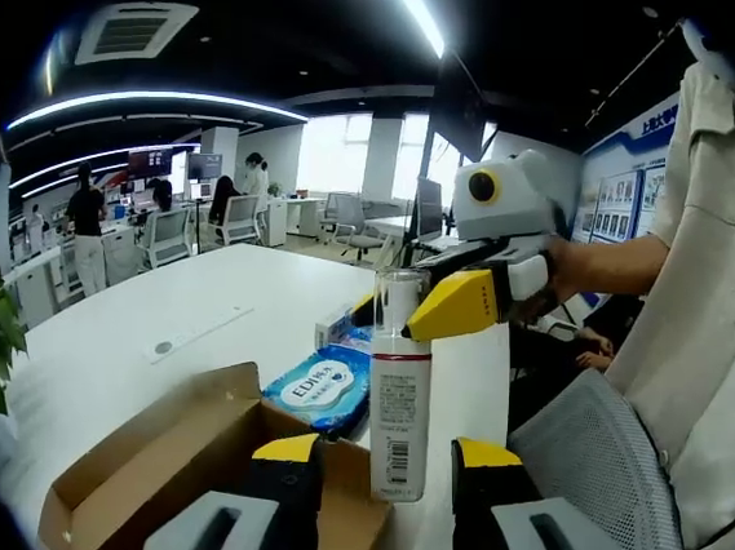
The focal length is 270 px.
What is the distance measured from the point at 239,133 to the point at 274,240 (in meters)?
3.393

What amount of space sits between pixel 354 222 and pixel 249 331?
2.792m

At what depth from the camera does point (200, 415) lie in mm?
250

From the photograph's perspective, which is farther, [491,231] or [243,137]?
[243,137]

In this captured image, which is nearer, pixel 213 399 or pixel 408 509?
pixel 408 509

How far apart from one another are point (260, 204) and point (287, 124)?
10.079ft

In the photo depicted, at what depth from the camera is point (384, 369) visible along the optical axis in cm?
11.5

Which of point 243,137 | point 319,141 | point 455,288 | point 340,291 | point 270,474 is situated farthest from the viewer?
point 243,137

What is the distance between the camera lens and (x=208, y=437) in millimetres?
179

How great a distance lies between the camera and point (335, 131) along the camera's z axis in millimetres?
4641

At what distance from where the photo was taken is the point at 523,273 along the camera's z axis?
12.8 centimetres

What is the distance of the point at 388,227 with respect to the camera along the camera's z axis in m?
2.324

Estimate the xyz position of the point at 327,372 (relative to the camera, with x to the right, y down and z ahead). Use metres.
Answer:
(-0.057, 0.134, 0.358)

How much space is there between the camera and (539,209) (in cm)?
16.6

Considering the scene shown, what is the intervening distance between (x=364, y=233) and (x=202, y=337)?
277.2cm

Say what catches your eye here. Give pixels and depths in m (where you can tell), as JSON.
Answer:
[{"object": "blue wipes pack", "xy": [324, 387], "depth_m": 0.323}, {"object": "white table", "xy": [155, 315], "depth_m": 0.516}, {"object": "open cardboard box", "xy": [155, 474]}]

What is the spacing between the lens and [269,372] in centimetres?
40.0

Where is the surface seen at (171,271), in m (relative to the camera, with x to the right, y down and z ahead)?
(-0.709, -0.040, 0.800)
